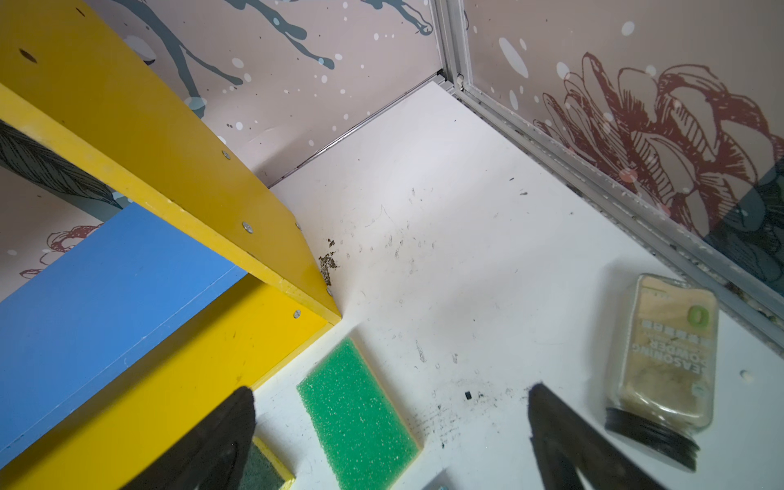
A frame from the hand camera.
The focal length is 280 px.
Vertical direction of the blue board @ (107, 301) from the green sponge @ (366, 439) in the frame: up
Sliding the green sponge over to the bottle would move it in the image in this vertical direction: up.
Left/right direction to push the green sponge to the bottle: right.
As seen in the photo, from the blue board @ (107, 301) the gripper is off to the right.
